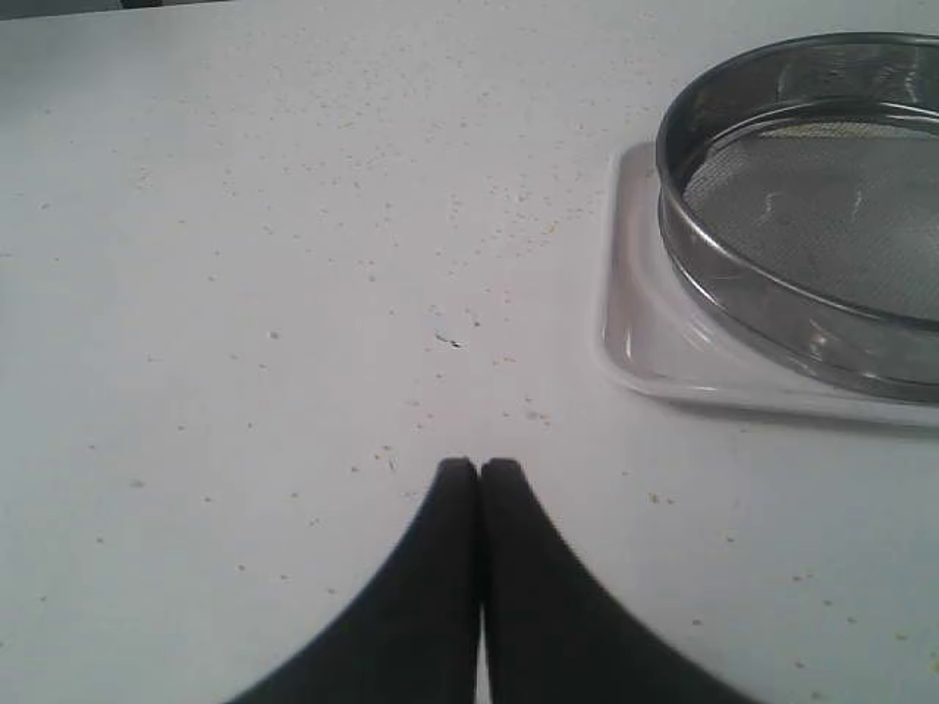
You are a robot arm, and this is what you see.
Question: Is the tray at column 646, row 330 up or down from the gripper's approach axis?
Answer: down

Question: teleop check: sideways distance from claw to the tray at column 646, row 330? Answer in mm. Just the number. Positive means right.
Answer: 78

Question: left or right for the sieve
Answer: right

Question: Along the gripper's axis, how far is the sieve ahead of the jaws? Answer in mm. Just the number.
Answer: 272

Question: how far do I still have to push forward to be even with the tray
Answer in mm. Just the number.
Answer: 200

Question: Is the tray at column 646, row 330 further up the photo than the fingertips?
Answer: yes

